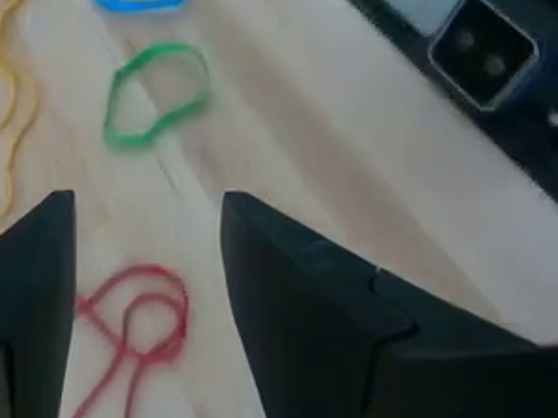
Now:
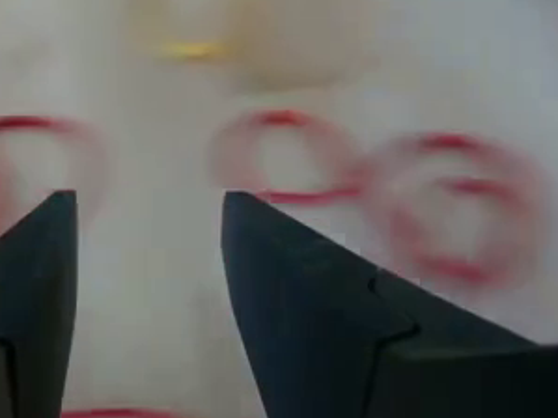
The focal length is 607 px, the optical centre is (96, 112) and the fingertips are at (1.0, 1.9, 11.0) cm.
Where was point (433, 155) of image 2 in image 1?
[132, 280]
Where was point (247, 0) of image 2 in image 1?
[14, 185]
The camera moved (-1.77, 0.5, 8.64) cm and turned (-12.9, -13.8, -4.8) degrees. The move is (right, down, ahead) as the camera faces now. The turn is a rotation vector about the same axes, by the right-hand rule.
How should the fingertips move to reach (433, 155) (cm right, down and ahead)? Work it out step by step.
Same point in image 1: (132, 280)
Lens distortion: small
Corrected for the turn = (132, 280) rotated by (12.9, 13.8, 4.8) degrees = (271, 151)
Shift in x = 271 − 433 = -162 px
Pixels from centre = 271 − 96 = 175 px
Depth = (focal length × move right − pixels from centre × move ahead) / shift = (607 × (-1.77) − 175 × 8.64) / (-162) = (-1074.39 − 1512) / (-162) = -2586.39 / (-162) = 16.0 cm
Right of the camera = (x − centre x) × depth / focal length = (433 − 96) × 16.0 / 607 = 8.9 cm
Down from the camera = (y − centre y) × depth / focal length = (155 − 112) × 16.0 / 607 = 1.1 cm
From the fingertips = (right, down, depth) − fingertips = (8.9, 1.1, 16.0) − (1.0, 1.9, 11.0) = (7.9, -0.8, 5.0) cm
Between the fingers? no
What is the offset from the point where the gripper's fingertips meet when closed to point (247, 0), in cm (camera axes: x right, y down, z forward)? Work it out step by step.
Same point in image 1: (14, 185)
Lens distortion: small
Corrected for the turn = (14, 185) rotated by (12.9, 13.8, 4.8) degrees = (161, 46)
Shift in x = 161 − 247 = -86 px
Pixels from centre = 161 − 96 = 65 px
Depth = (focal length × move right − pixels from centre × move ahead) / shift = (607 × (-1.77) − 65 × 8.64) / (-86) = (-1074.39 − 561.6) / (-86) = -1635.99 / (-86) = 19.0 cm
Right of the camera = (x − centre x) × depth / focal length = (247 − 96) × 19.0 / 607 = 4.7 cm
Down from the camera = (y − centre y) × depth / focal length = (0 − 112) × 19.0 / 607 = -3.5 cm
From the fingertips = (right, down, depth) − fingertips = (4.7, -3.5, 19.0) − (1.0, 1.9, 11.0) = (3.7, -5.4, 8.0) cm
Between the fingers? no
